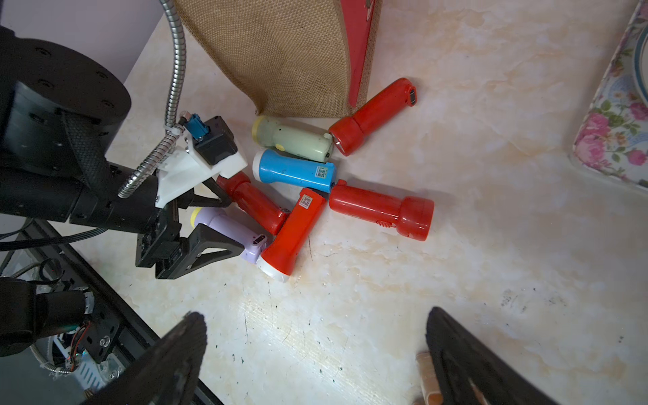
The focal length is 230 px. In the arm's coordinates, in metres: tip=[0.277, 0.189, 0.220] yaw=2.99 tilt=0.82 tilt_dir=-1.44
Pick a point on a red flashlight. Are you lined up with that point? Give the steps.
Red flashlight: at (408, 213)
Going straight down, the gripper lands at: (364, 291)
Error right in the image ≈ 0.057 m
Error up in the image ≈ 0.081 m
Image right, in the arm's axes = (cos(yaw), sin(yaw)) = (cos(2.99), sin(2.99)) = (-0.989, 0.151)
Image up, in the arm's axes = (-sin(yaw), cos(yaw)) = (-0.151, -0.989)
Move = error right * image right + error up * image up = 0.057 * (-0.989, 0.151) + 0.081 * (-0.151, -0.989) = (-0.069, -0.072) m
Goal = tip + move = (0.277, 0.189) + (-0.069, -0.072) = (0.208, 0.117) m
Distance to move = sqrt((-0.069)^2 + (-0.072)^2) = 0.100 m
Lined up (within 0.02 m)? 0.100 >= 0.02, so no
